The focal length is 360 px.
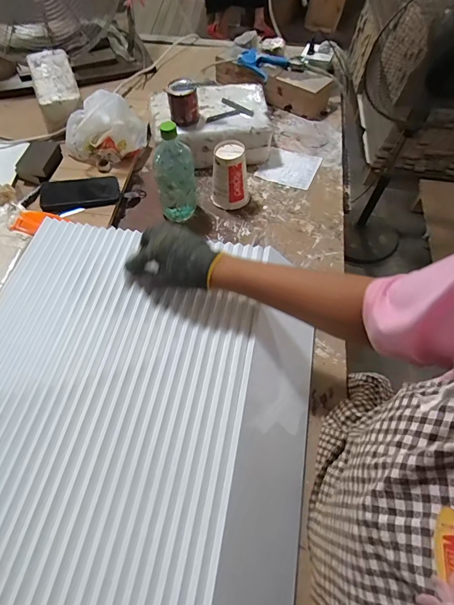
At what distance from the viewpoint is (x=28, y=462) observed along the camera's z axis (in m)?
0.46

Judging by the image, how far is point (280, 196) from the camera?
833 millimetres

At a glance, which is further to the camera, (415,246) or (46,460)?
(415,246)

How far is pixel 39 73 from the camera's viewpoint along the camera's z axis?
90.1cm

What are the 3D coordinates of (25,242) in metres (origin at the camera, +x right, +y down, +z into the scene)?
(-0.369, -0.111, 0.631)

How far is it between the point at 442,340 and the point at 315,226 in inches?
18.65

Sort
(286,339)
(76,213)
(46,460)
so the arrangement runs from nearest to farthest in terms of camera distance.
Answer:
(46,460), (286,339), (76,213)

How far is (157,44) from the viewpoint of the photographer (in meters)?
1.21

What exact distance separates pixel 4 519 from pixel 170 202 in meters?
0.59

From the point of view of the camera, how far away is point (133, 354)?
1.734 ft

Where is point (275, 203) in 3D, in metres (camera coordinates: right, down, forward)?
(0.102, -0.219, 0.819)

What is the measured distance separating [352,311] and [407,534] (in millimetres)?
284

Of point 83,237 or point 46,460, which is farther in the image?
point 83,237

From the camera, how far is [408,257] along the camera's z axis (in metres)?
1.79

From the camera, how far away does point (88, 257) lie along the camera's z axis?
61.0cm

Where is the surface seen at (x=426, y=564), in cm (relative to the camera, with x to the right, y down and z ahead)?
(10.5, 13.9, 20.6)

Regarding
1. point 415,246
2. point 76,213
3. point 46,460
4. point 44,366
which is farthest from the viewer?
point 415,246

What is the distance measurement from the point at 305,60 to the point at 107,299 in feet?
2.98

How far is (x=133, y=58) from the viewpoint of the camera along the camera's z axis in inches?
43.97

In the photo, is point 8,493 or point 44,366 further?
point 44,366

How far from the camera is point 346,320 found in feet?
1.56

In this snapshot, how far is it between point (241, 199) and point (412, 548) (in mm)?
687

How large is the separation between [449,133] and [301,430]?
1.72m
